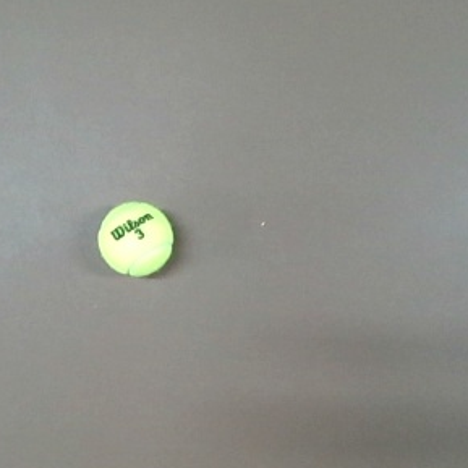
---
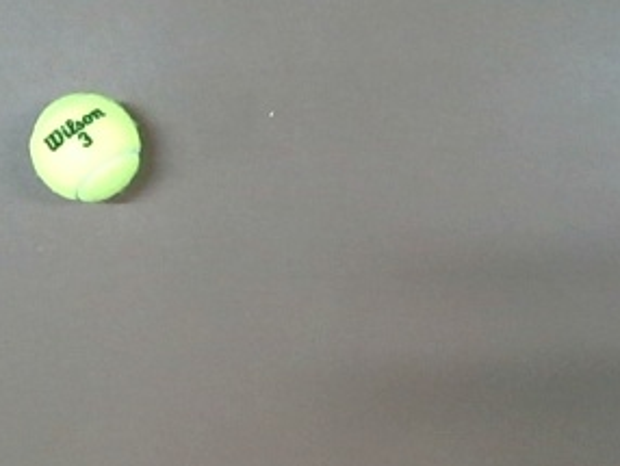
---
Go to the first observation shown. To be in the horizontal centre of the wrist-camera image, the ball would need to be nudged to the right.
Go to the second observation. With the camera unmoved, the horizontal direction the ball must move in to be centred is right.
